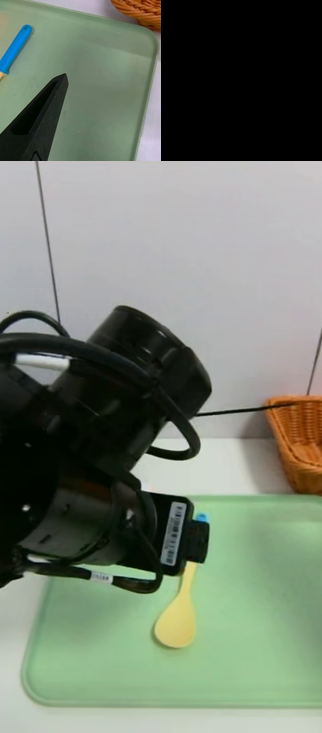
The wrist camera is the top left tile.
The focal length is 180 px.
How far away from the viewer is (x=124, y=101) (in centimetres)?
25.3

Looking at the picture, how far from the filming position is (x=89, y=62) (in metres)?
0.280

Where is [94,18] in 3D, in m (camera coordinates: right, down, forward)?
(0.023, -0.097, 0.292)

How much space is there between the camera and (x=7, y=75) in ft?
0.979

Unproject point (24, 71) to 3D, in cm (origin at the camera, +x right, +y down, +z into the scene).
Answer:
(-7.9, -1.3, 29.5)

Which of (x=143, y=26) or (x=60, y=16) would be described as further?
(x=60, y=16)

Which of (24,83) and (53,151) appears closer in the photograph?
(53,151)

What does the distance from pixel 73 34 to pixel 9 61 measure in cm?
9.9

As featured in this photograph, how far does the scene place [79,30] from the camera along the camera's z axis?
297mm

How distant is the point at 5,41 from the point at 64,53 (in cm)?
9.4

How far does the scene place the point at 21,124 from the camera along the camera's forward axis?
0.086 m

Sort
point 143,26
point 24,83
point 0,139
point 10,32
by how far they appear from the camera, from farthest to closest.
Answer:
point 10,32 > point 24,83 > point 143,26 > point 0,139

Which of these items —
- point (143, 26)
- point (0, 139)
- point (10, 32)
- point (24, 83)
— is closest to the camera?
point (0, 139)

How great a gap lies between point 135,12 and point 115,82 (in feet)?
0.339

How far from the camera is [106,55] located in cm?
27.7

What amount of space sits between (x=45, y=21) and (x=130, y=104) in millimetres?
186

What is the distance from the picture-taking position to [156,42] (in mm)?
260

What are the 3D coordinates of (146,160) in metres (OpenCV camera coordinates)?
(0.087, 0.107, 0.228)

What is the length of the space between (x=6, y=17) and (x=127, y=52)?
201 millimetres

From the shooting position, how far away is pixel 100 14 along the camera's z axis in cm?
29.9

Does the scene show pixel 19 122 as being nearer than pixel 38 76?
Yes

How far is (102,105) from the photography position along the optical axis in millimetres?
258

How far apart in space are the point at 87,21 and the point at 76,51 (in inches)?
2.08
